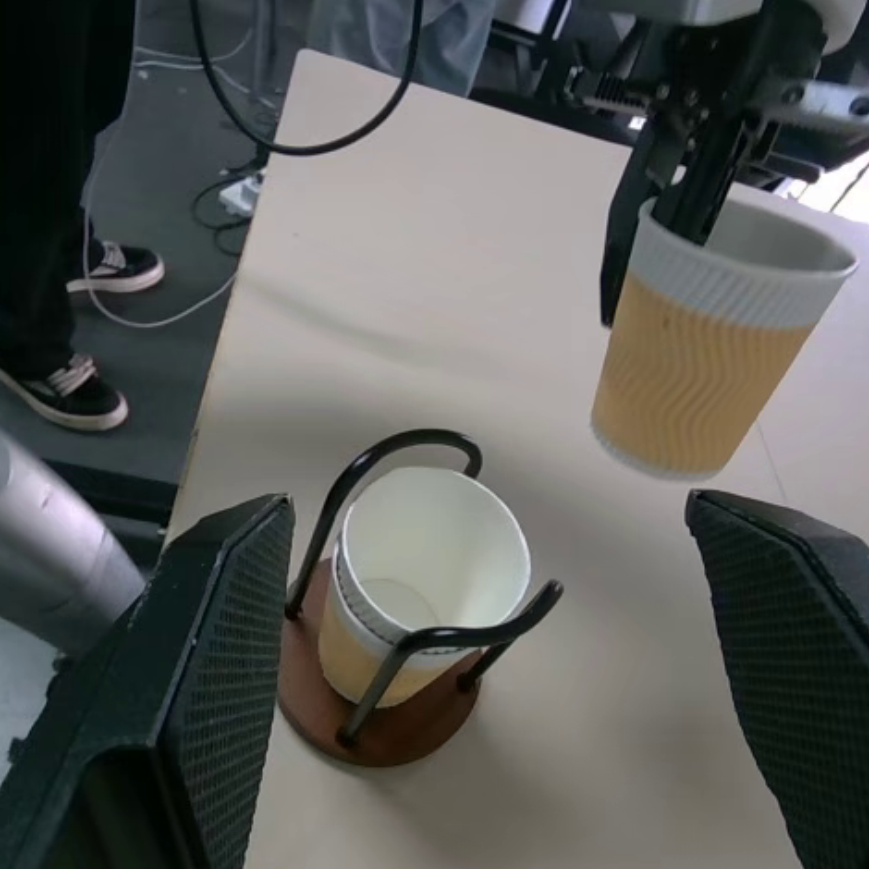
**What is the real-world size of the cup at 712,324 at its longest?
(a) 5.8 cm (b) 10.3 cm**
b

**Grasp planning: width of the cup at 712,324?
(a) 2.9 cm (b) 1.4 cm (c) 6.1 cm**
c

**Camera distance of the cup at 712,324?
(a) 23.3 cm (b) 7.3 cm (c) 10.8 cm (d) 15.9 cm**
a

